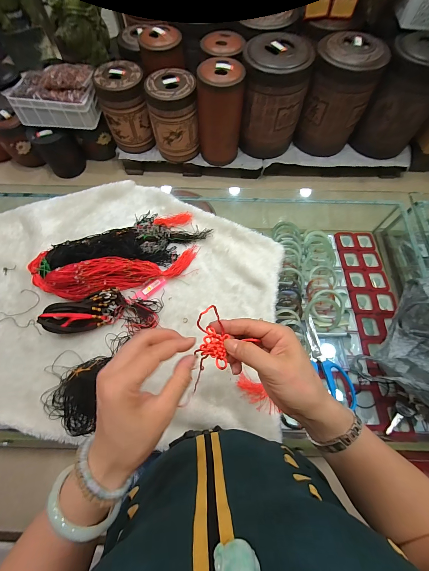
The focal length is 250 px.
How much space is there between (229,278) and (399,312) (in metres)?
0.343

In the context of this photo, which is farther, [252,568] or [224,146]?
[224,146]

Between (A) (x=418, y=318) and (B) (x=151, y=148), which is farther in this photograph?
(B) (x=151, y=148)

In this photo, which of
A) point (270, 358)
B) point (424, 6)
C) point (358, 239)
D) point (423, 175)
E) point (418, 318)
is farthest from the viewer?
point (423, 175)

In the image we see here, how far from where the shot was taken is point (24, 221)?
0.592m

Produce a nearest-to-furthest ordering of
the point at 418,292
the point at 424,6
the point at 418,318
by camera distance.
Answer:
the point at 418,292 → the point at 418,318 → the point at 424,6

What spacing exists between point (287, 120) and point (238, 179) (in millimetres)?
484

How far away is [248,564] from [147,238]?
0.525 meters

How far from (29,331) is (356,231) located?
2.864 ft

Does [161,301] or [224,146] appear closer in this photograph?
[161,301]

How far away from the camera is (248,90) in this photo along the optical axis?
1329mm

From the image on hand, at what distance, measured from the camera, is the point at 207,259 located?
1.878ft

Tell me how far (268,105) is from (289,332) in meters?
1.549

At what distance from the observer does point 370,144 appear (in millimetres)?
1565

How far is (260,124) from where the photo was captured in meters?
1.483

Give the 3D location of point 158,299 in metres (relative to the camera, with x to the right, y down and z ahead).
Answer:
(-0.118, 0.030, 0.530)

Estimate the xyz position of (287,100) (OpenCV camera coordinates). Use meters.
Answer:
(0.400, -1.013, 1.365)

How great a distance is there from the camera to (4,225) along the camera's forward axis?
593 millimetres

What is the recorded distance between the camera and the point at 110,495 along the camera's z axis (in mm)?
208

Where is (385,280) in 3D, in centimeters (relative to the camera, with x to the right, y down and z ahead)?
(45.4, -1.4, 66.7)

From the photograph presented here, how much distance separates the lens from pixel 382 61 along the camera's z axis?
121.9 centimetres

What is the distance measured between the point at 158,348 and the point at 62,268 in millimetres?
373

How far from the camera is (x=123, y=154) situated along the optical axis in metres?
1.759
